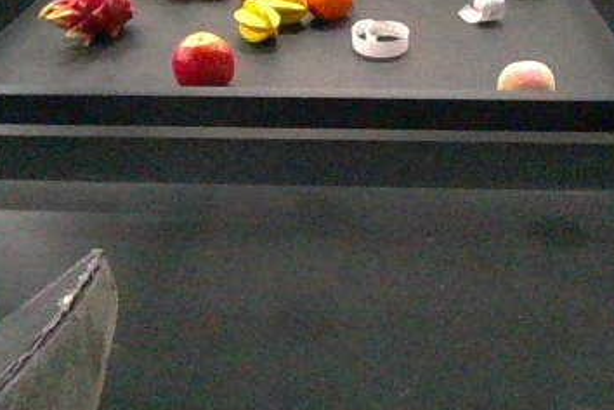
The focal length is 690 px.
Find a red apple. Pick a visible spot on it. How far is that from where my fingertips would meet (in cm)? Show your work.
Where the fingertips would meet: at (380, 268), depth ~ 10.0 cm
Red apple: at (203, 61), depth ~ 103.1 cm
Forward = object depth - fingertip depth = 103.1 - 10.0 = 93.1 cm
Right of the fingertips ~ -19.0 cm
Down from the fingertips ~ -9.9 cm
Straight-line distance = sqrt(forward**2 + right**2 + down**2) = sqrt(93.1**2 + (-19.0)**2 + (-9.9)**2) = 95.5 cm
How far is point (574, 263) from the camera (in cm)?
72.7
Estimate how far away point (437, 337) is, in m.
0.651
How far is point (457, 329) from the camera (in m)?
0.658
